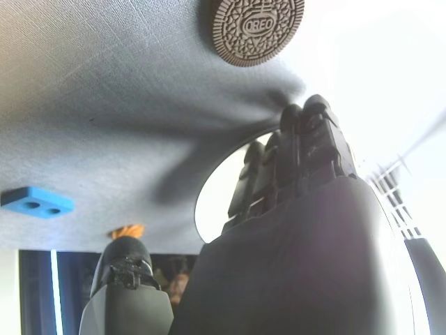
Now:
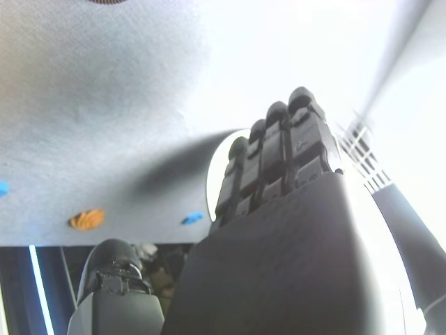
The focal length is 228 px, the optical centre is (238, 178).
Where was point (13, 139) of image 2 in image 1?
[97, 165]
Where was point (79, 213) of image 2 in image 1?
[122, 227]
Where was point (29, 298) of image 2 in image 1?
[44, 292]
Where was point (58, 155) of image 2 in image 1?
[129, 180]
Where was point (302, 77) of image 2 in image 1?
[367, 126]
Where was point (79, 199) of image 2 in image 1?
[128, 216]
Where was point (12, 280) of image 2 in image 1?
[30, 272]
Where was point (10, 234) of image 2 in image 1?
[54, 240]
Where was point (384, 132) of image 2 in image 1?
[423, 182]
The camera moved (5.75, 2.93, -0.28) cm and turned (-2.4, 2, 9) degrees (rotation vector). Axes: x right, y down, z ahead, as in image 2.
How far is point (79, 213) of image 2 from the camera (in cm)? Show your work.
Same point in image 1: (122, 227)
Lens distortion: small
With the camera's turn undone = (122, 227) rotated by (2.4, -2, -9) degrees = (122, 236)
Parallax in x = 122 - 79 = 43 px
Pixels from centre = 122 - 238 = -116 px
Depth = (focal length · move right - pixels from centre · move ahead) / parallax = (228 · 5.75 - (-116) · (-0.28)) / 43 = (1311 - 32.48) / 43 = 1278.52 / 43 = 29.7 cm
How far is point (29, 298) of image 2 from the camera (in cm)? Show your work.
Same point in image 1: (44, 292)
Lens distortion: too large to triangulate
Depth ≈ 46.3 cm
